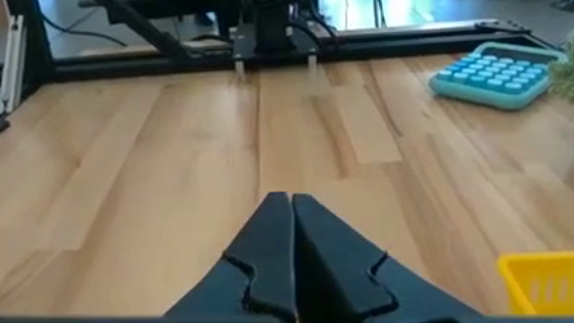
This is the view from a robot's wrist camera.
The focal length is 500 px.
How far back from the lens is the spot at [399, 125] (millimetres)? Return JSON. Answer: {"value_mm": 534}
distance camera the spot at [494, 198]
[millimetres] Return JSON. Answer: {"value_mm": 410}
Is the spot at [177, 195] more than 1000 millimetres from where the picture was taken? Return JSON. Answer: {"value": false}
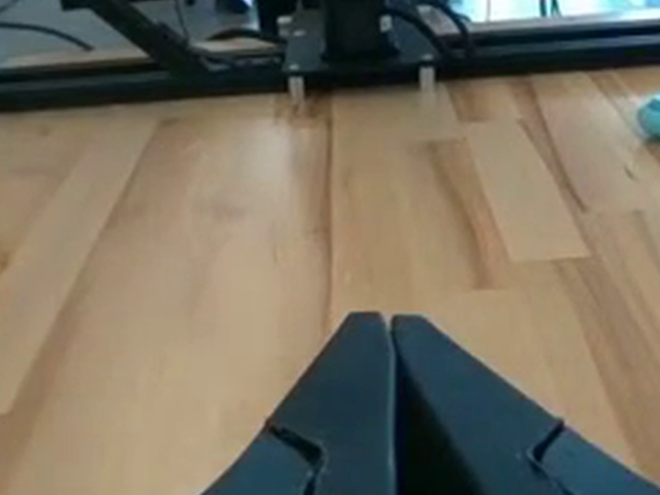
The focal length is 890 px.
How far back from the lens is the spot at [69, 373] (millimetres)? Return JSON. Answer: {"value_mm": 401}
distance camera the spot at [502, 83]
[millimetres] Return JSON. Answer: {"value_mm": 715}
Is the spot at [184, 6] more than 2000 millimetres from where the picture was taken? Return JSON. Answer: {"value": false}
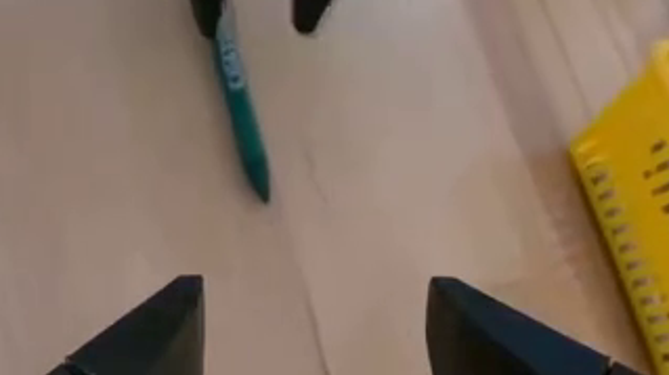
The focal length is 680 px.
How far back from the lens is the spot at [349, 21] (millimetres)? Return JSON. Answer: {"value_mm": 264}
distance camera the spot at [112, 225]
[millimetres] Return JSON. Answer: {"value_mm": 188}
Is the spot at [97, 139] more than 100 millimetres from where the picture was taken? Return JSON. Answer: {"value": true}
